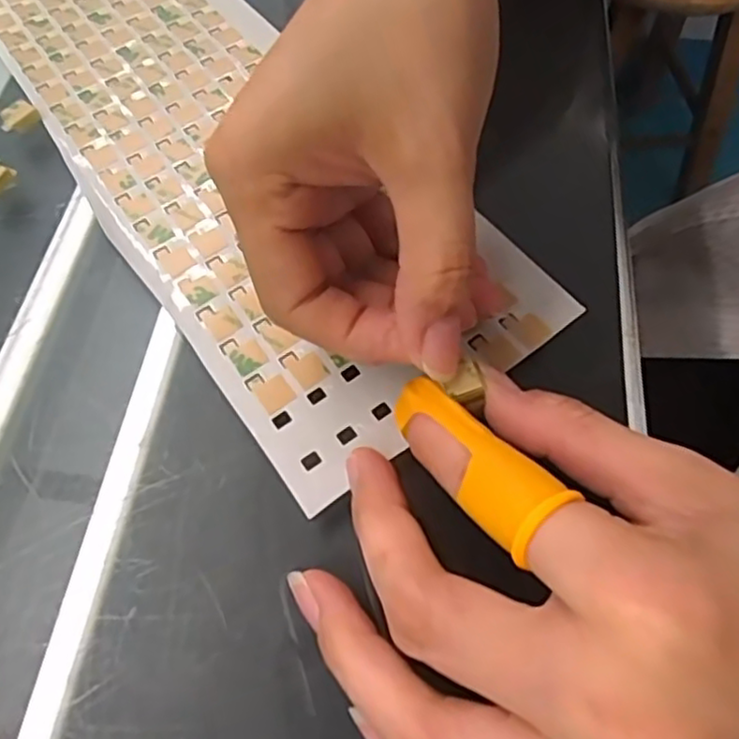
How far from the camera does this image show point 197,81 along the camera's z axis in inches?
9.93

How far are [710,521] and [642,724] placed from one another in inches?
1.74

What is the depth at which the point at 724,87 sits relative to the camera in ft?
3.303

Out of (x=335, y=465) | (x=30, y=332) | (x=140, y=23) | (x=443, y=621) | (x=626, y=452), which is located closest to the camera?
(x=443, y=621)

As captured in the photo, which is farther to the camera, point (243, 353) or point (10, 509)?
point (10, 509)

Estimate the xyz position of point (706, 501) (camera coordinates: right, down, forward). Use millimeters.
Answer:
(72, 27, 154)

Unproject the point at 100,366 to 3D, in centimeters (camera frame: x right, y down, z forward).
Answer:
(-38.2, -0.7, 93.7)

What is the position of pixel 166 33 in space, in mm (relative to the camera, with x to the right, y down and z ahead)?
(-87, -143, 267)

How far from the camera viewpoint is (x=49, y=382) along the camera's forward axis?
0.895m

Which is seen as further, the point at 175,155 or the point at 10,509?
the point at 10,509

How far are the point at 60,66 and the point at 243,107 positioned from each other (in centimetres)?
15.7

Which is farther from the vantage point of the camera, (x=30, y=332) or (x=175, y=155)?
(x=30, y=332)

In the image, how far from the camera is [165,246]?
0.217 metres

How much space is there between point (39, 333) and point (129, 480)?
236 mm

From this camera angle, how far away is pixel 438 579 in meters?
0.144

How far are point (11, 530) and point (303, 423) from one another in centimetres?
82.9

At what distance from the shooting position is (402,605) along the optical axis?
5.60 inches

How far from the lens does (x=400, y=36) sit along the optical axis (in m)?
0.145

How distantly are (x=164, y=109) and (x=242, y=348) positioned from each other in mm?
112

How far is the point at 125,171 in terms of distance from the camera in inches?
9.13

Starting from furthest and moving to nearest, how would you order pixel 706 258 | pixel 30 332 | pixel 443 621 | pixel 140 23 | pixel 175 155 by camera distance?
pixel 30 332, pixel 706 258, pixel 140 23, pixel 175 155, pixel 443 621

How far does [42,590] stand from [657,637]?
91.4 cm

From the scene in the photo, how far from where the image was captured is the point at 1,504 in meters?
0.861
